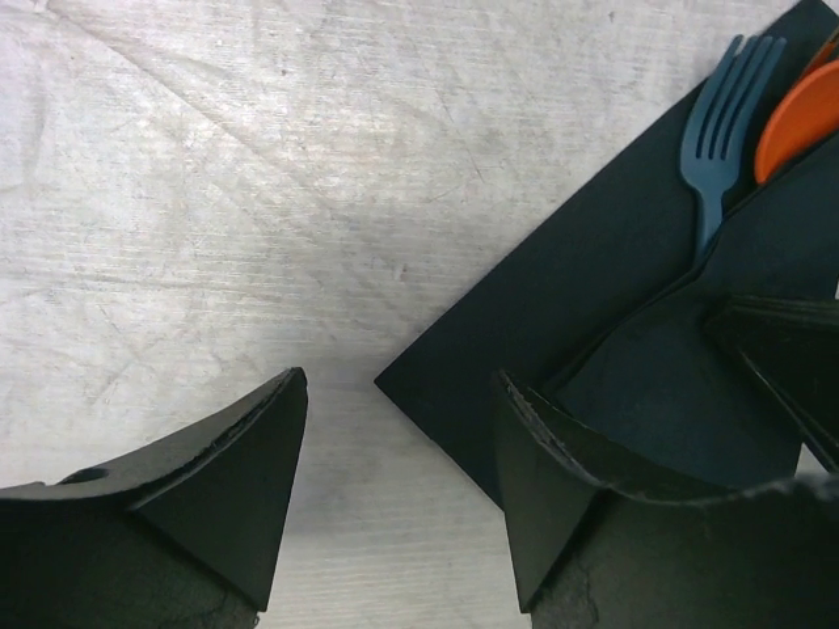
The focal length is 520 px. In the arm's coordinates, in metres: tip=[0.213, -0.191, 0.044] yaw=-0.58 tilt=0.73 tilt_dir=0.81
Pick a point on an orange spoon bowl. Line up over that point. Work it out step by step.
Orange spoon bowl: pixel (805, 117)
Where the gripper would land: (389, 354)
Offset right in the picture ~ 0.132 m
Offset up in the picture ~ 0.080 m
Picture right, in the arm's axes = (cos(yaw), sin(yaw)) = (cos(-0.58), sin(-0.58)) = (0.836, -0.548)
Picture up, in the arm's axes = (-sin(yaw), cos(yaw)) = (0.548, 0.836)
Move = offset right * picture right + offset up * picture up = 0.132 * (0.836, -0.548) + 0.080 * (0.548, 0.836) = (0.154, -0.005) m
Target = tip + move = (0.213, -0.191) + (0.154, -0.005) = (0.367, -0.196) m
Distance to move = sqrt(0.154**2 + (-0.005)**2) = 0.154 m
Lined up before the move (within 0.02 m)? 0.154 >= 0.02, so no
